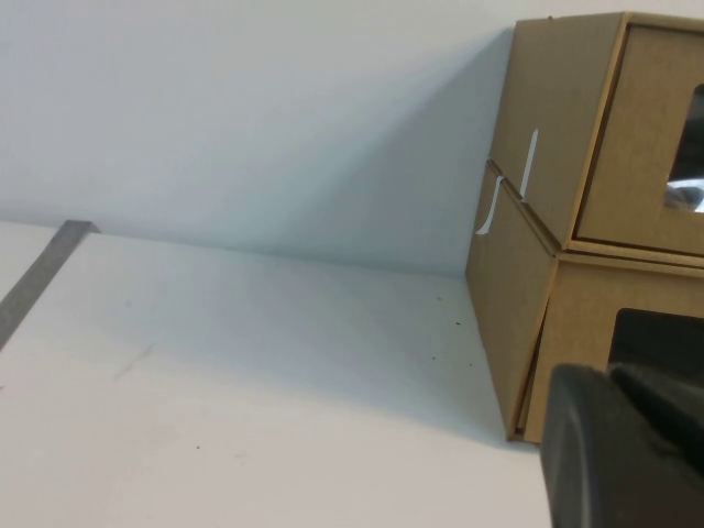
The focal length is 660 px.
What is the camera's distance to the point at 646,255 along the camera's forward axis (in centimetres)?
41.5

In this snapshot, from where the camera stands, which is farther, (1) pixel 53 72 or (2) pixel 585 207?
(1) pixel 53 72

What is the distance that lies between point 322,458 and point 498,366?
0.583ft

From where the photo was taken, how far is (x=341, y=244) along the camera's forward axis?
0.765m

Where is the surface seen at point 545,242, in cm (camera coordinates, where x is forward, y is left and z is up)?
(45.0, -13.5, 2.0)

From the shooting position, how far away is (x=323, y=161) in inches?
28.59

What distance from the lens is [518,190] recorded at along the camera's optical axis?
557 millimetres

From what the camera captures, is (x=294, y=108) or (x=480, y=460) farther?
(x=294, y=108)

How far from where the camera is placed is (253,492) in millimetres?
398

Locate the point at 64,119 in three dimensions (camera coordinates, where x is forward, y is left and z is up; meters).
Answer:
(0.721, 0.301, 0.165)

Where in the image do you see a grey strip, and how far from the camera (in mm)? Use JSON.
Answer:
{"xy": [39, 275], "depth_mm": 652}

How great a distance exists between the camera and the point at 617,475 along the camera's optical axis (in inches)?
3.13

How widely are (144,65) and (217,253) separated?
21.6cm

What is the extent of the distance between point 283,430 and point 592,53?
315 mm

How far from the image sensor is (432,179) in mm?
729

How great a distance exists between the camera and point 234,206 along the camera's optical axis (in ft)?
2.470

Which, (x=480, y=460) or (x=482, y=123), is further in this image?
(x=482, y=123)

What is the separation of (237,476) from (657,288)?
288 mm
